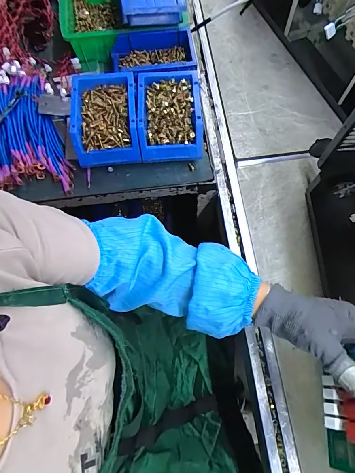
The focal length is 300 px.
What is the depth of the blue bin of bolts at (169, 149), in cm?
52.8
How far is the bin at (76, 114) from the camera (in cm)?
52.2
